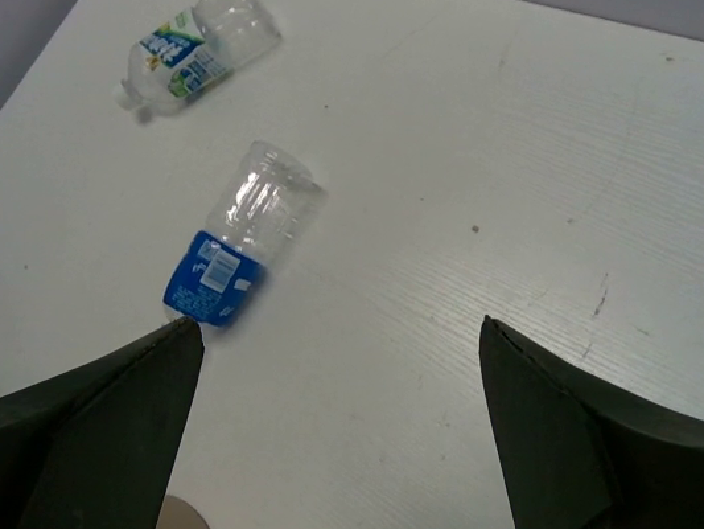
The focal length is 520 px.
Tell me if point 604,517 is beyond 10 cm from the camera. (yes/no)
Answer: No
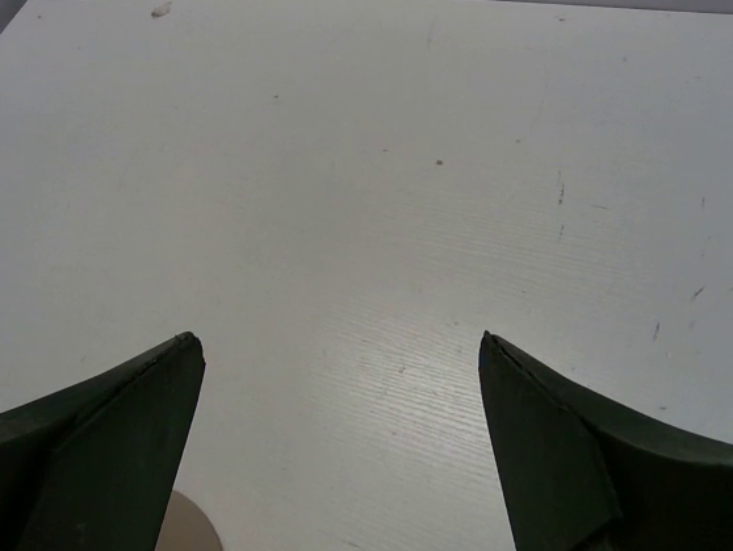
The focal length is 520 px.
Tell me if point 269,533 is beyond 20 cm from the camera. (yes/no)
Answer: Yes
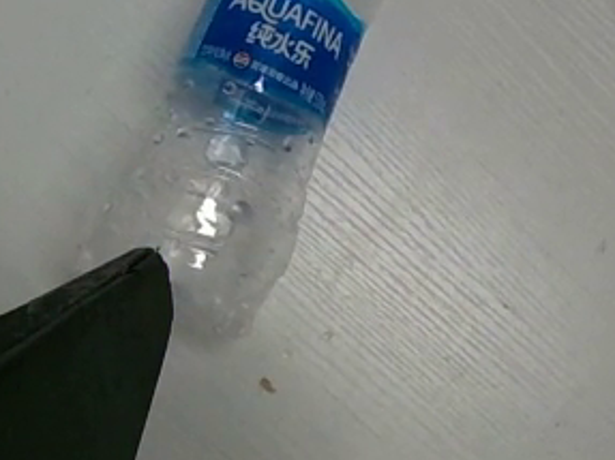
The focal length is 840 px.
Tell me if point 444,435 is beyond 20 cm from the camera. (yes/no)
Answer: Yes
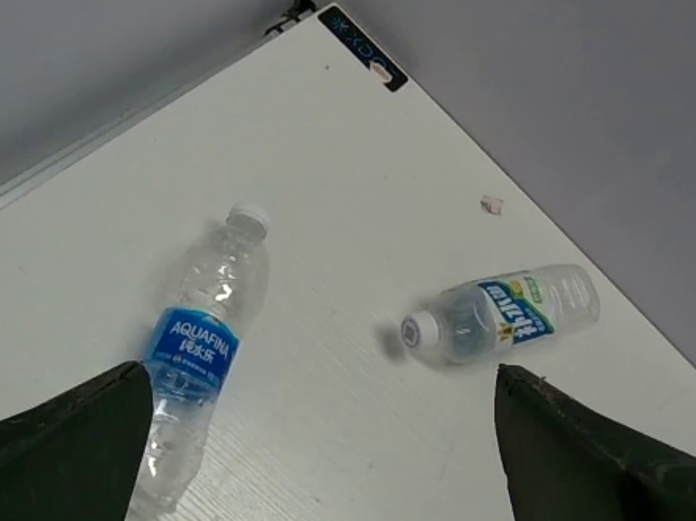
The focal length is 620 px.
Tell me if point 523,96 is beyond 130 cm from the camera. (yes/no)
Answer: No
